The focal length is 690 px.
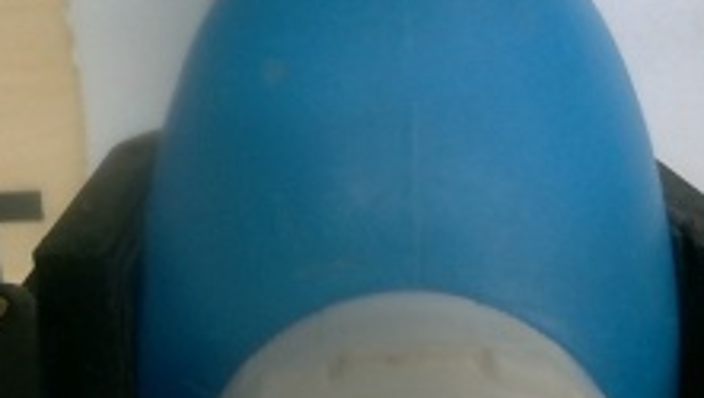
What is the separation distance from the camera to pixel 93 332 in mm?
73

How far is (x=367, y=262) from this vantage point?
6.8 centimetres

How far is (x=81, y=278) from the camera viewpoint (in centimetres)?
7.1

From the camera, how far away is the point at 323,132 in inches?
2.84

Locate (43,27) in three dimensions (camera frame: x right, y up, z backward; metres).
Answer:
(-0.203, 0.113, -0.433)

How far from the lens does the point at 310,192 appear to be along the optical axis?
0.071 metres

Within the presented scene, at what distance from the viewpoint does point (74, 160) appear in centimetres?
45.6

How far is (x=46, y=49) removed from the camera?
1.434 ft

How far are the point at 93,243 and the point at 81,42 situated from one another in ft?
1.305

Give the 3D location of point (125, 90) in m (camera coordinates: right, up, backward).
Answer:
(-0.145, 0.069, -0.431)

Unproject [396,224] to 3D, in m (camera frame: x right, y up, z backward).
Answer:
(0.004, -0.002, -0.069)

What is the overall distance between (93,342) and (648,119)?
15.94 inches

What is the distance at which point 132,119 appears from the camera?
0.435 m

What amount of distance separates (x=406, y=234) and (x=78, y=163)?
43.2cm

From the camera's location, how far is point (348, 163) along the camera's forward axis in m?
0.071

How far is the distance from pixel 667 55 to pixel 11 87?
416 mm
